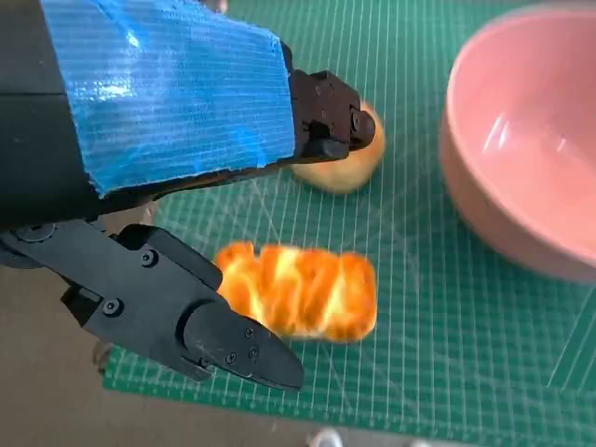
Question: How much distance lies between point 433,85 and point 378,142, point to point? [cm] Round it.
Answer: I'd say 12 centimeters.

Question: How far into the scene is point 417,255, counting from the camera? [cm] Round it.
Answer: 28 centimeters.

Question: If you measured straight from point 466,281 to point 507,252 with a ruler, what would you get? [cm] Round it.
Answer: Roughly 5 centimeters in a straight line.

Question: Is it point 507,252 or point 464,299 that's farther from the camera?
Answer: Point 464,299 sits farther back.

